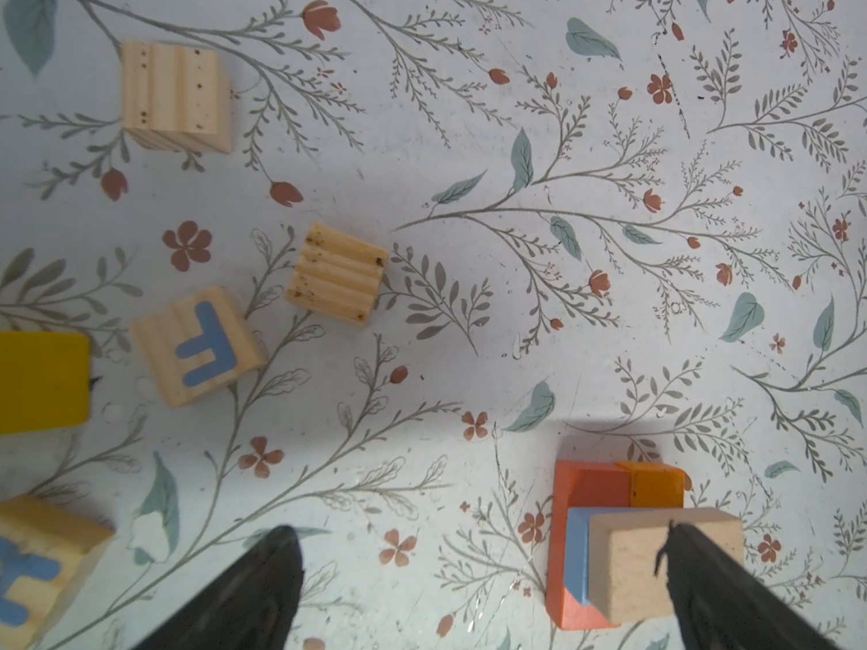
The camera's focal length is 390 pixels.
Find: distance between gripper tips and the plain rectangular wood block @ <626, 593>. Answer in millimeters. 69
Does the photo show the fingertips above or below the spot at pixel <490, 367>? below
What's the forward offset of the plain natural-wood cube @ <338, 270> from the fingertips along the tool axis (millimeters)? 80
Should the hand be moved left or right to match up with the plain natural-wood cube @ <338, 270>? left
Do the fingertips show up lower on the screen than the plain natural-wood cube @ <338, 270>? yes
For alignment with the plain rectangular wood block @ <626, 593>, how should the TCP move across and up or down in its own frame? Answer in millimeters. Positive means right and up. +48, -47
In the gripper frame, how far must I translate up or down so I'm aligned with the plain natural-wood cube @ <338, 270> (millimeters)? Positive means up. +39
